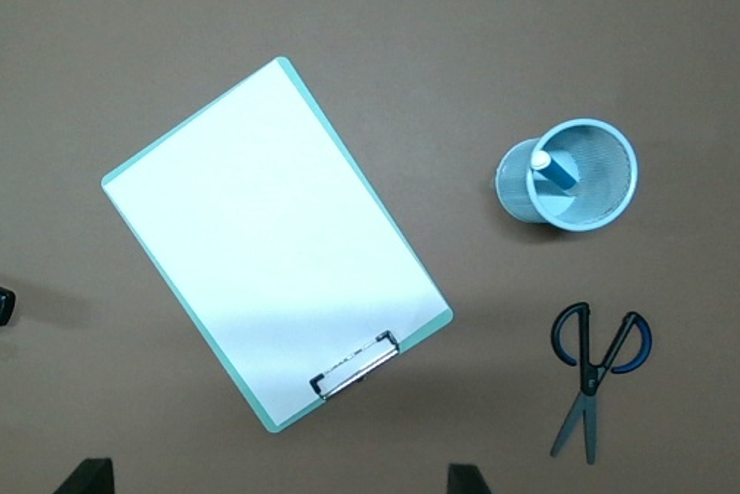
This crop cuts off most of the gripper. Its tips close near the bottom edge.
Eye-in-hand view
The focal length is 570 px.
If the end effector should aim straight at the white mint-edged clipboard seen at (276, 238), what in-plane move is needed? No need to be exact.
Answer: The offset is 3 cm to the left and 5 cm up.
i need the depth for the white mint-edged clipboard
No need to be exact.
Answer: I'd say 56 cm.
